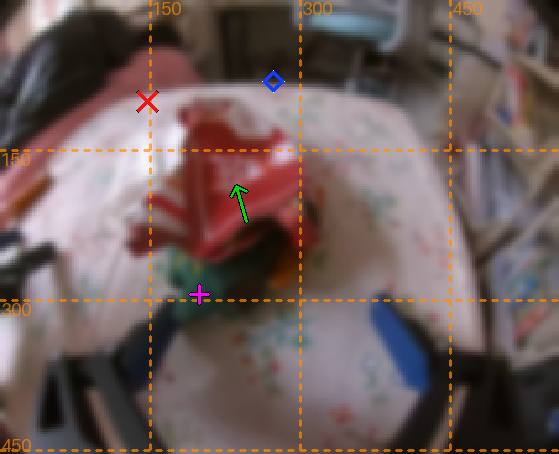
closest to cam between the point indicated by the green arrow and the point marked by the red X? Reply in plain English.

It's the point indicated by the green arrow.

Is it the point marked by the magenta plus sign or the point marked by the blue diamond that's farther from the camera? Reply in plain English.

I'd go with the point marked by the blue diamond.

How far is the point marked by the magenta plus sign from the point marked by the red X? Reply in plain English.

Somewhere around 12.6 inches.

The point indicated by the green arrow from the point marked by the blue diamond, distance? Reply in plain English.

Close to 47.9 inches.

